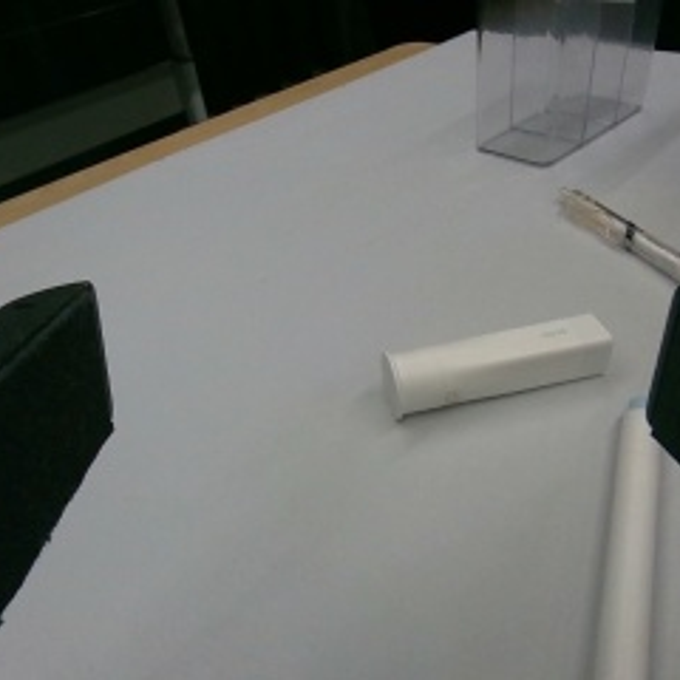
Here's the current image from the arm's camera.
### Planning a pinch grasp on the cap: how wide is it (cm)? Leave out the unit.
2.6

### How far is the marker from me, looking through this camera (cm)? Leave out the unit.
18.2

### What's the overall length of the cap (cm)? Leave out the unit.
9.1

